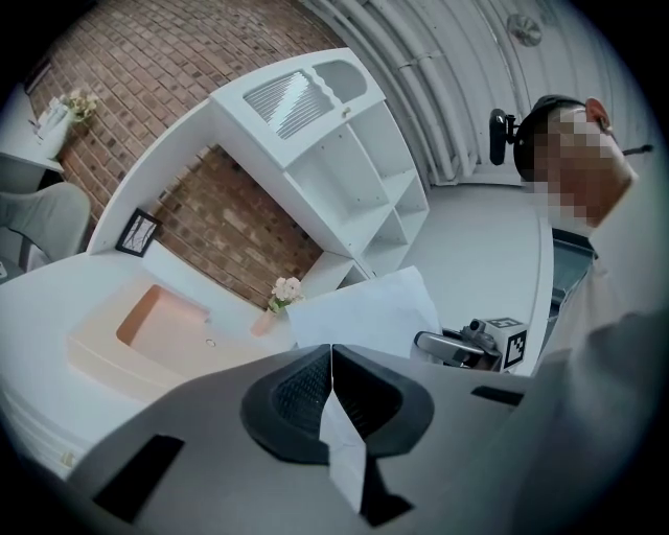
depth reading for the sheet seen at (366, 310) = 205 millimeters
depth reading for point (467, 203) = 1118 millimeters
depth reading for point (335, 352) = 100 millimeters
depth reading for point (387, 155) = 776 millimeters
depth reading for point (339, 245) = 618 millimeters
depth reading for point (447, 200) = 1281 millimeters
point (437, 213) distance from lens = 1278 millimeters
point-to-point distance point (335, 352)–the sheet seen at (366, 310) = 114 millimeters
